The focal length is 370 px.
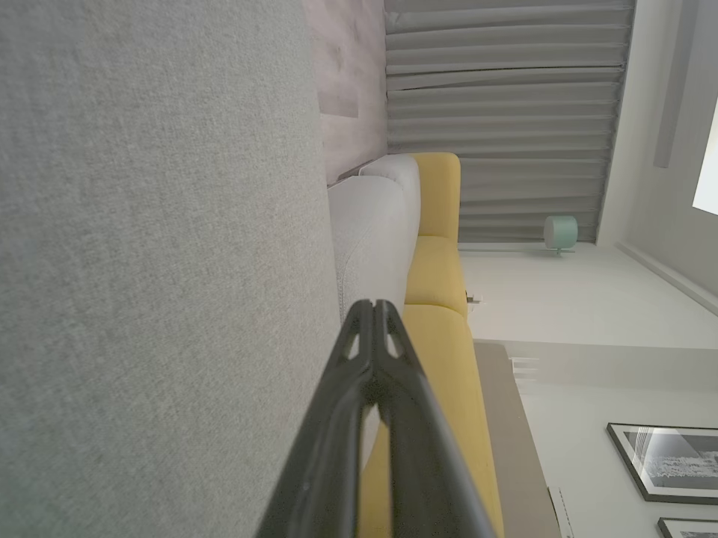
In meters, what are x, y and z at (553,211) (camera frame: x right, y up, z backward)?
(1.828, 0.544, -3.347)

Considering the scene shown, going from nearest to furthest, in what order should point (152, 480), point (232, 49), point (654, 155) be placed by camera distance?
point (152, 480) → point (232, 49) → point (654, 155)

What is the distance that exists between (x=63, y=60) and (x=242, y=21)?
0.14m

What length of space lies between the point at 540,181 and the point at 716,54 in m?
1.40

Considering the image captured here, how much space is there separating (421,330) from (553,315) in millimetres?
1107

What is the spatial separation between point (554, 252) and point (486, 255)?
0.62 metres

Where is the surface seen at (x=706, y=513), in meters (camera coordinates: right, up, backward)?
(1.280, -0.902, -1.177)

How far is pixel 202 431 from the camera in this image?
0.573 ft

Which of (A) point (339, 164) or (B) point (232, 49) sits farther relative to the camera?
(A) point (339, 164)

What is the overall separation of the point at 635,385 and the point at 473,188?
2.14 metres

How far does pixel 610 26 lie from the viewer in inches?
109.02

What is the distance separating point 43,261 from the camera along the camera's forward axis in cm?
10.8

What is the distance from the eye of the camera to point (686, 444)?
4.731 ft

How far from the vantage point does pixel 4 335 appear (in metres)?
0.10

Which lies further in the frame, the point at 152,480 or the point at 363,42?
the point at 363,42

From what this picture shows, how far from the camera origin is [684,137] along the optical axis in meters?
2.54

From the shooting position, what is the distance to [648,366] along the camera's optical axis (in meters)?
1.79

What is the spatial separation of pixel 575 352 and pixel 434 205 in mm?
1380

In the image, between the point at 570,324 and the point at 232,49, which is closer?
the point at 232,49

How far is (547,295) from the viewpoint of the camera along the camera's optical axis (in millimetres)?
2376

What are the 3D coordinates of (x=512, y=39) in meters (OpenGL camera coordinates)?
(1.252, 1.869, -2.939)

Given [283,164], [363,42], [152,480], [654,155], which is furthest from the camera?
[654,155]

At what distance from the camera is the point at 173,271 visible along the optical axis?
0.16 meters
